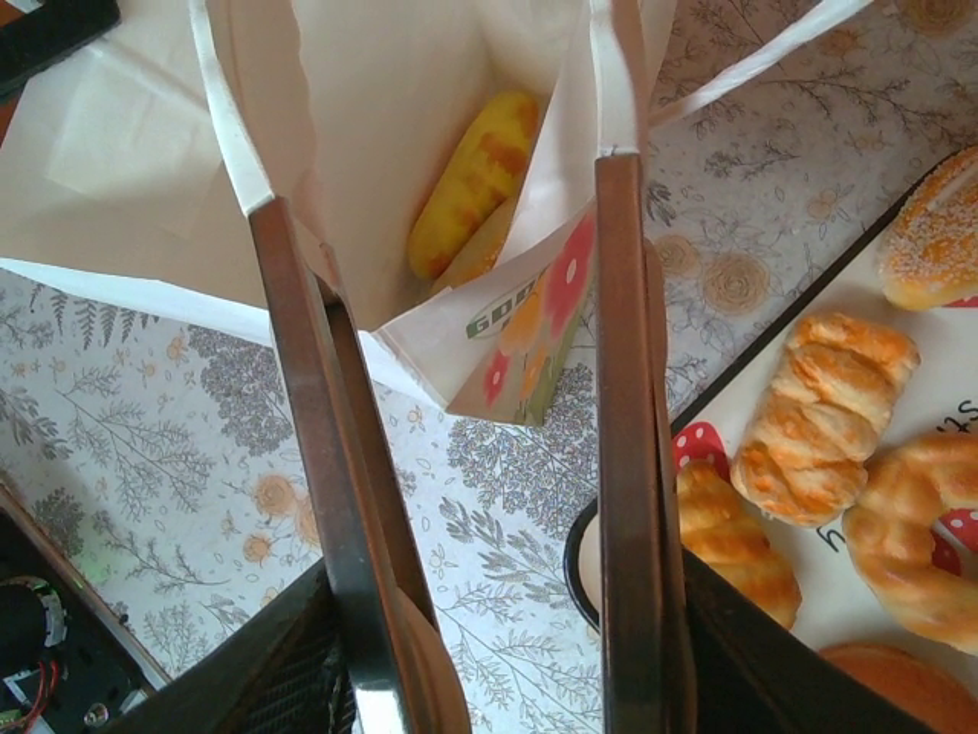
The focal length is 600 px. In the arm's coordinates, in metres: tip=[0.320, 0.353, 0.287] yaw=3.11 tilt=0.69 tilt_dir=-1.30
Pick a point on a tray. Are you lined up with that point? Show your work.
Tray: at (841, 610)
Spot straight below the gripper: (611, 506)
Offset right in the picture ~ 0.120 m
Offset up in the picture ~ -0.056 m
Picture right, in the arm's axes = (cos(yaw), sin(yaw)) = (cos(3.11), sin(3.11)) = (-1.000, 0.032)
Picture up, in the arm's axes = (-sin(yaw), cos(yaw)) = (-0.032, -1.000)
Move = offset right * picture right + offset up * picture up = 0.120 * (-1.000, 0.032) + (-0.056) * (-0.032, -1.000) = (-0.118, 0.060) m
Goal = tip + move = (0.320, 0.353) + (-0.118, 0.060) = (0.202, 0.413) m
Distance to move = sqrt((-0.118)**2 + 0.060**2) = 0.132 m
Lined up (within 0.02 m)? 0.132 >= 0.02, so no
